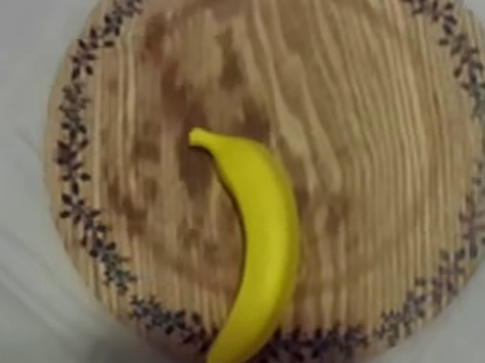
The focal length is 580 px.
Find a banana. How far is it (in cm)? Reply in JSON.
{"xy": [251, 171], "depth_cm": 36.9}
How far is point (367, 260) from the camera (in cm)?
38.0
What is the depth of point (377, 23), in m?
0.39
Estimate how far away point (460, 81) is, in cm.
37.9
